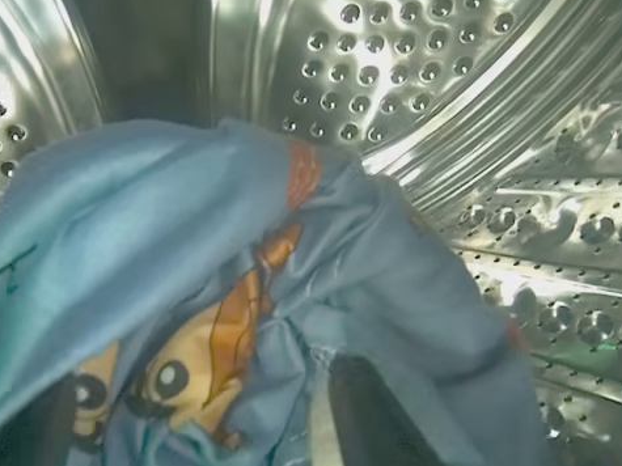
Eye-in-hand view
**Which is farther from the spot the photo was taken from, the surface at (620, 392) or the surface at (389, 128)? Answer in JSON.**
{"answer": "surface at (389, 128)"}

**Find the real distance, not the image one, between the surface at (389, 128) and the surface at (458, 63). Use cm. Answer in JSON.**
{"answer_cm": 4.3}

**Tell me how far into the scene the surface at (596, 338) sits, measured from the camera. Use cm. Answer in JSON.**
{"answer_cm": 26.6}

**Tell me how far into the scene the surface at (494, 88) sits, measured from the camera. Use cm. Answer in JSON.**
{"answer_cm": 32.0}

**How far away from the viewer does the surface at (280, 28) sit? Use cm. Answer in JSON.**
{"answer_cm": 29.1}

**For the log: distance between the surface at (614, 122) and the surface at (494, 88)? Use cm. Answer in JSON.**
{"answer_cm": 5.5}

